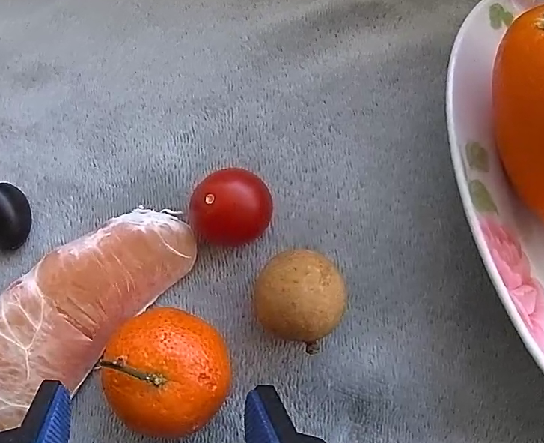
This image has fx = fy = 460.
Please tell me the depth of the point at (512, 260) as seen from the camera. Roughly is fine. 0.12 meters
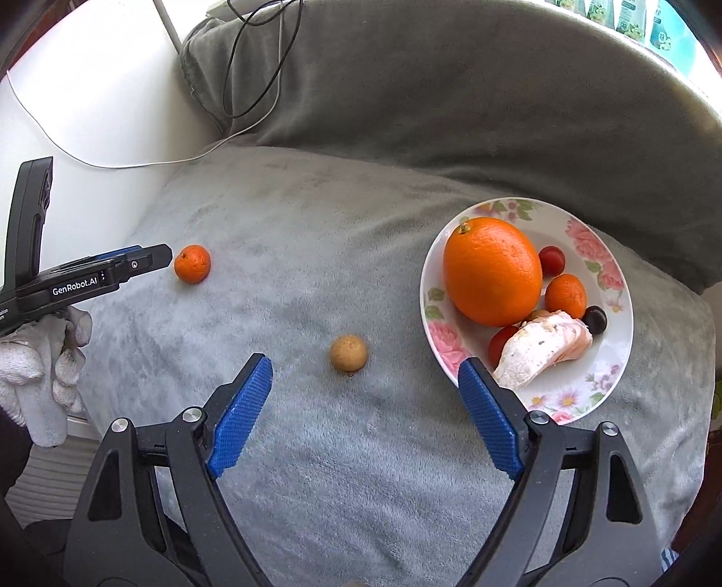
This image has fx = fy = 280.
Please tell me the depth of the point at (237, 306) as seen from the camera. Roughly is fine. 0.23 meters
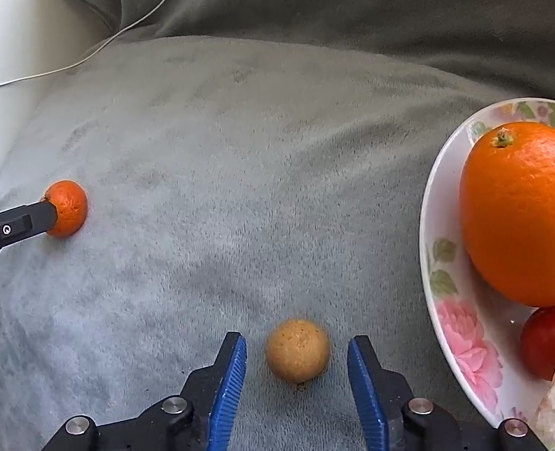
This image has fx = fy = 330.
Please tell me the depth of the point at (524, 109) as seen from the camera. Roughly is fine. 0.13 meters
